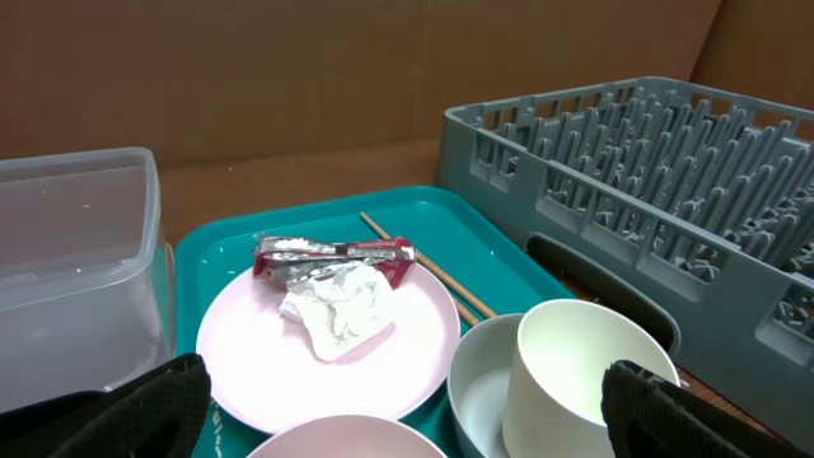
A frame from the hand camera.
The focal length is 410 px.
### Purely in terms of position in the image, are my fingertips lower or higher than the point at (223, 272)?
Lower.

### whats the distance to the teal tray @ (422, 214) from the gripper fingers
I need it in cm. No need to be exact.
38 centimetres.

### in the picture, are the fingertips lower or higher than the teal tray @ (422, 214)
Lower.

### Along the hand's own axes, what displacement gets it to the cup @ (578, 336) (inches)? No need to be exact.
Right 4 inches, down 3 inches, forward 4 inches.

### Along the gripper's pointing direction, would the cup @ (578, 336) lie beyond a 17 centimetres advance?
No.

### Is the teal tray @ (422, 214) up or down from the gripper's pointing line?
Down.

